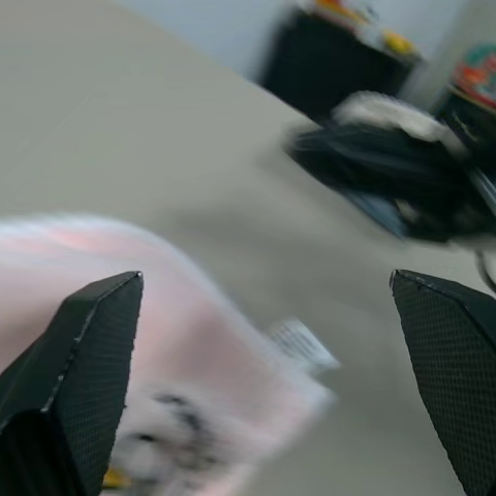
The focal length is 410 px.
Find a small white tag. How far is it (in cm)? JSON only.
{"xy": [293, 338], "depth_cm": 23.3}
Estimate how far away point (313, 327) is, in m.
0.25
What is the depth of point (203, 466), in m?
0.15
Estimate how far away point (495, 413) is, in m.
0.06
